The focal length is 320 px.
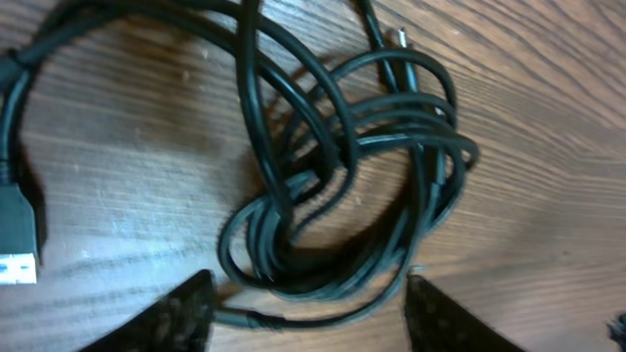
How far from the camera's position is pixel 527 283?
25.9cm

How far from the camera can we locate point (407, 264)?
0.553 ft

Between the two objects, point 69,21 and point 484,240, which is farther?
point 484,240

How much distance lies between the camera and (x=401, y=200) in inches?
6.83

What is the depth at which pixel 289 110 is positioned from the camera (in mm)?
133

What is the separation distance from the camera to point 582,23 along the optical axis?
0.17 metres

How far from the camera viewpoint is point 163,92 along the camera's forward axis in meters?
0.11

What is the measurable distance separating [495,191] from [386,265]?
0.300ft

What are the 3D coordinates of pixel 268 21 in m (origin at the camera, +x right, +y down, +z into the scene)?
(-0.015, -0.052, 0.105)

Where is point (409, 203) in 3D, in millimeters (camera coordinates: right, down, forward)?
(50, 14, 167)

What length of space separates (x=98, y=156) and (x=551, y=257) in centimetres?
31.7

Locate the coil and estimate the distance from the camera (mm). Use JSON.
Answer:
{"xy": [352, 166], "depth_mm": 118}

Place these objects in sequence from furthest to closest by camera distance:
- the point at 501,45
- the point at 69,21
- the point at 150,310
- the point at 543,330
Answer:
1. the point at 543,330
2. the point at 501,45
3. the point at 69,21
4. the point at 150,310

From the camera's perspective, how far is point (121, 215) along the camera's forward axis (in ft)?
0.41

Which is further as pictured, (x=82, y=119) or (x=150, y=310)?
(x=82, y=119)

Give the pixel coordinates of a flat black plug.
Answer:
(15, 235)

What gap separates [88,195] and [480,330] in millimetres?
132

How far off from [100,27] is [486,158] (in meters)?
0.20

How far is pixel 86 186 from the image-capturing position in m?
0.12
